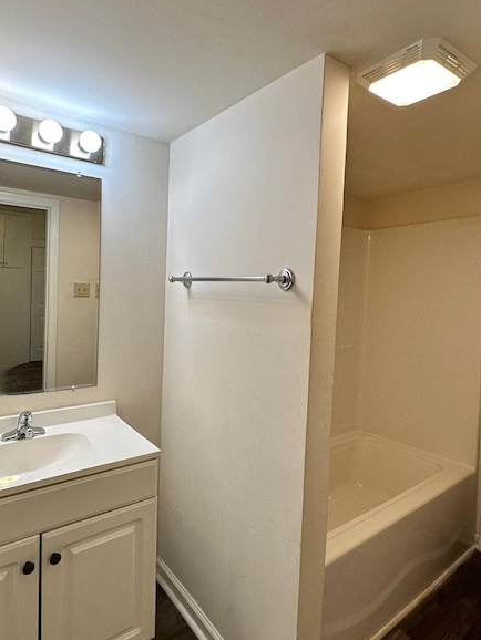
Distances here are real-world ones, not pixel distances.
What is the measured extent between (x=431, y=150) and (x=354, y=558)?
1837 millimetres

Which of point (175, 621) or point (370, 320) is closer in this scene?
point (175, 621)

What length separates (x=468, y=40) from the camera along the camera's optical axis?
3.48 feet

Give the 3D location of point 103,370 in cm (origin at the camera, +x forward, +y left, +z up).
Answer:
(180, 65, -23)

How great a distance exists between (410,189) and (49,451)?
2524 millimetres

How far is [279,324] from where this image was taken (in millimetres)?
1309

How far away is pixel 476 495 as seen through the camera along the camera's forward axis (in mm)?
2346

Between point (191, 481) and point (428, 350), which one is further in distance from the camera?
point (428, 350)

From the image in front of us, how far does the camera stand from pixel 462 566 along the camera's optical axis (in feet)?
7.40

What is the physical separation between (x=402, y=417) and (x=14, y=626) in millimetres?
2300

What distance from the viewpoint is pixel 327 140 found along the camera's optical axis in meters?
1.15

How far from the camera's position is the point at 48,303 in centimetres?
164

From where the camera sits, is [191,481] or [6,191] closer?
[6,191]

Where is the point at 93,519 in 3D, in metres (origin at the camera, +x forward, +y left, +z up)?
(1.33, 0.50, -0.68)

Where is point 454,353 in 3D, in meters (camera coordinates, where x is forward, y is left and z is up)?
(2.39, -1.30, -0.20)

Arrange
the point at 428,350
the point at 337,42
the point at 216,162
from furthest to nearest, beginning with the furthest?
the point at 428,350 > the point at 216,162 > the point at 337,42

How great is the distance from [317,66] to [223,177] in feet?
1.74

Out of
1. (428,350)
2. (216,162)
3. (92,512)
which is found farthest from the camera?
(428,350)

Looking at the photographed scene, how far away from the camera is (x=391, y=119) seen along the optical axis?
5.07 ft

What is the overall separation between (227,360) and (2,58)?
4.26 feet

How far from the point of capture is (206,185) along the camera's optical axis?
164 centimetres

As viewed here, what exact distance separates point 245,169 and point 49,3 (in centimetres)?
75

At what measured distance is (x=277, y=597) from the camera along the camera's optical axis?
1.33 metres
